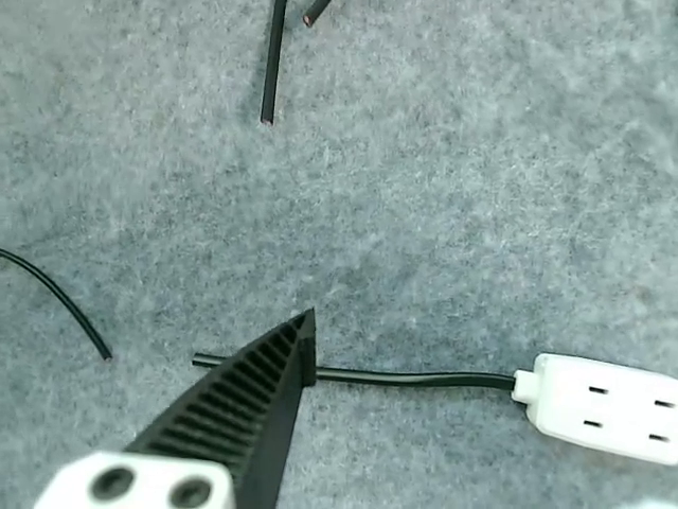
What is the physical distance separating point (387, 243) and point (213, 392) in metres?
0.114

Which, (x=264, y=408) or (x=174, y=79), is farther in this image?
(x=174, y=79)

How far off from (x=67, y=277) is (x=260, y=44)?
0.135m

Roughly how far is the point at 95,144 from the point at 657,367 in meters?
0.251

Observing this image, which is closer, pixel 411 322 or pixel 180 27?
pixel 411 322

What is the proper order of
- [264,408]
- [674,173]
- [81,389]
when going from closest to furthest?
[264,408], [674,173], [81,389]

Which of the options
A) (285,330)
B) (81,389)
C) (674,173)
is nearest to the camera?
(285,330)

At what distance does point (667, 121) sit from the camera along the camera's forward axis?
0.606ft

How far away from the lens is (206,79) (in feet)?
0.697

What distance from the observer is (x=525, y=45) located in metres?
0.195

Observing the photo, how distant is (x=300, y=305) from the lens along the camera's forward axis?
200mm

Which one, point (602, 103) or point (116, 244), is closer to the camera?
point (602, 103)

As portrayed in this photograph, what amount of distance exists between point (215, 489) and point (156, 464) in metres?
0.011

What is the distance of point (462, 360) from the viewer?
0.191 metres

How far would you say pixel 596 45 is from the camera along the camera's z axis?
7.51 inches

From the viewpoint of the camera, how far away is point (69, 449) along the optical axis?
211 millimetres

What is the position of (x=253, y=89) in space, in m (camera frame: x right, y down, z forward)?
(-0.037, -0.072, 0.209)

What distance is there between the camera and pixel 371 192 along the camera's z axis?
0.654ft

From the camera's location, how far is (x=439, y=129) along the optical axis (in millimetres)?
197

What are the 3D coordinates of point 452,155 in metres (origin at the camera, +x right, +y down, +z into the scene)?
(0.047, -0.041, 0.196)

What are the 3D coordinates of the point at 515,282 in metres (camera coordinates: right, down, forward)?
(0.070, 0.011, 0.190)

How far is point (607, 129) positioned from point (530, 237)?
5.1 centimetres

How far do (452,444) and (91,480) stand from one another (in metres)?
0.150
